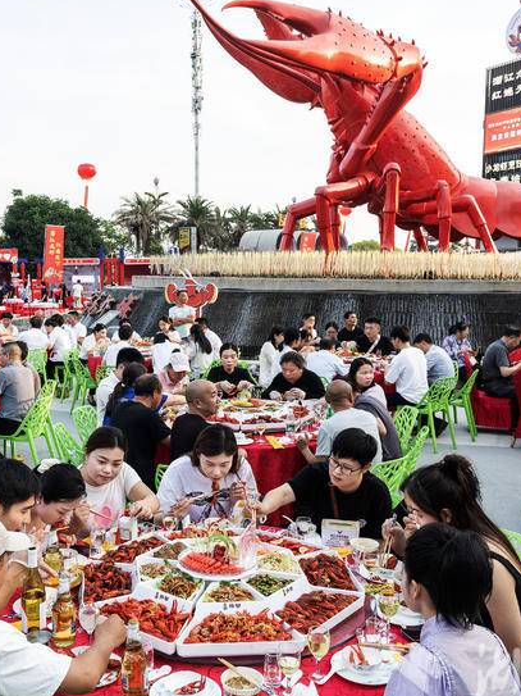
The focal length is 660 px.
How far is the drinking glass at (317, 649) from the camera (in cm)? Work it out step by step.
Endpoints: (315, 629), (315, 665)
Actual size ≈ 12.8 cm
Size in the image = 665 - 629 = 36 px
Depth = focal length * actual size / size in the image = 660 * 12.8 / 36 = 234.7 cm
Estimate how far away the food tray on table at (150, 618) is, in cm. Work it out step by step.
Endpoints: (98, 602), (181, 637)
Actual size ≈ 35.1 cm
Size in the image = sqrt((181 - 98)^2 + (637 - 602)^2) = 90 px
Depth = focal length * actual size / size in the image = 660 * 35.1 / 90 = 257.4 cm
